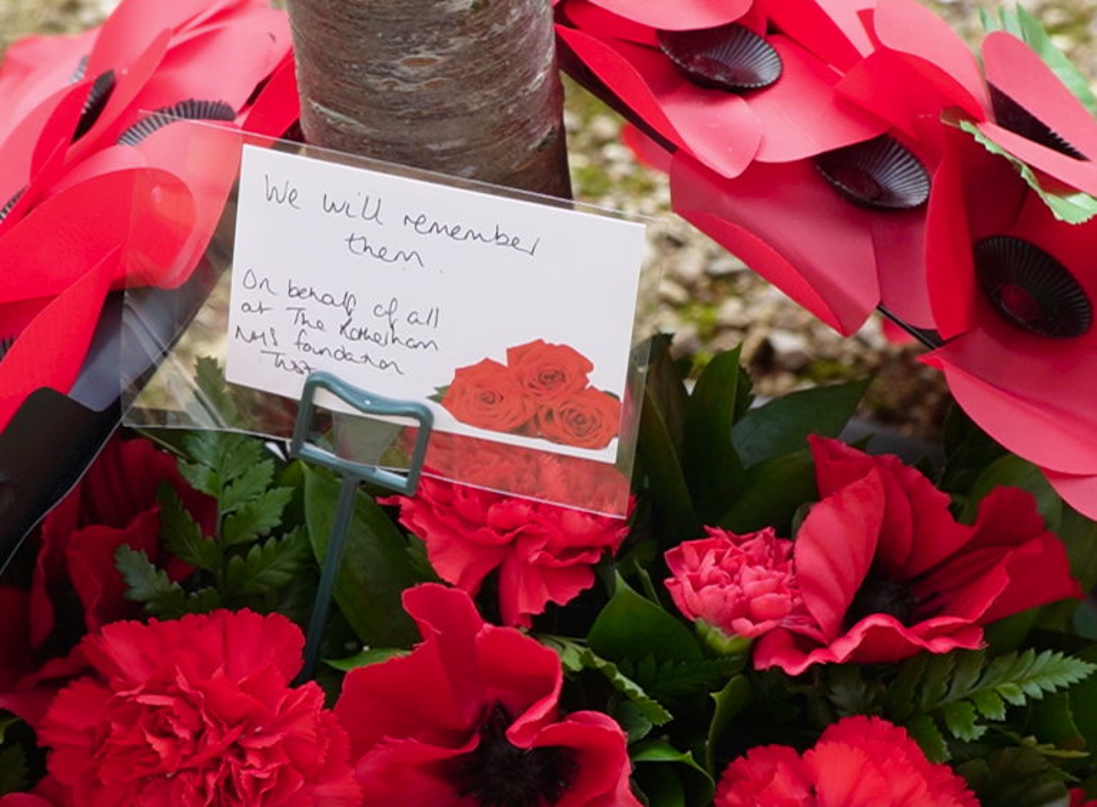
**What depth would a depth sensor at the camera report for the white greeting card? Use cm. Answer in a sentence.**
The white greeting card sits about 41.5 cm away.

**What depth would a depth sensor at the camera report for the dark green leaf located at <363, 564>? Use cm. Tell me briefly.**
Roughly 47.1 cm.

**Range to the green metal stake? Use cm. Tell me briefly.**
Around 43.2 cm.

